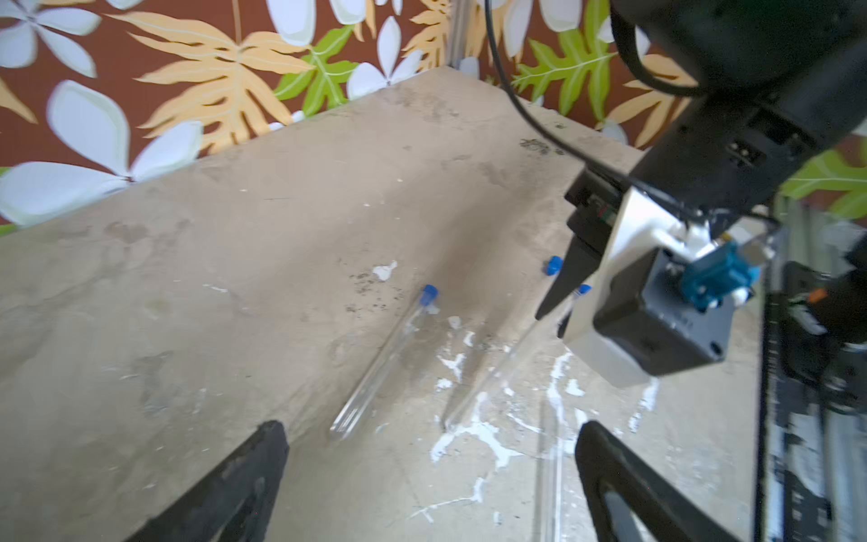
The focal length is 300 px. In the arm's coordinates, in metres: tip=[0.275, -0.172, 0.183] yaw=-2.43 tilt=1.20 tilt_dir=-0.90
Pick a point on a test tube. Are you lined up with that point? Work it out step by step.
Test tube: at (347, 420)
Going straight down, the gripper lands at: (410, 507)
Gap right in the image: about -0.054 m
Gap up in the image: about 0.055 m
Image right, in the arm's axes = (cos(yaw), sin(yaw)) = (cos(-2.43), sin(-2.43)) = (-0.757, -0.653)
Image up, in the arm's axes = (-sin(yaw), cos(yaw)) = (0.653, -0.757)
Move = gap right * image right + gap up * image up = -0.054 * (-0.757, -0.653) + 0.055 * (0.653, -0.757) = (0.077, -0.006) m
New position = tip + move = (0.275, -0.172) + (0.077, -0.006) = (0.352, -0.178) m
Distance to move = sqrt(0.077^2 + (-0.006)^2) = 0.077 m
Lined up (within 0.02 m)? 0.077 >= 0.02, so no
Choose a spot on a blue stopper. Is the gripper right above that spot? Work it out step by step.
Blue stopper: at (429, 294)
Going straight down, the gripper lands at: (410, 507)
Gap right in the image: about 0.012 m
Gap up in the image: about 0.170 m
Image right, in the arm's axes = (cos(yaw), sin(yaw)) = (cos(-2.43), sin(-2.43)) = (-0.757, -0.653)
Image up, in the arm's axes = (-sin(yaw), cos(yaw)) = (0.653, -0.757)
Move = gap right * image right + gap up * image up = 0.012 * (-0.757, -0.653) + 0.170 * (0.653, -0.757) = (0.102, -0.137) m
New position = tip + move = (0.275, -0.172) + (0.102, -0.137) = (0.377, -0.309) m
Distance to move = sqrt(0.102^2 + (-0.137)^2) = 0.171 m
Lined up (within 0.02 m)? 0.171 >= 0.02, so no
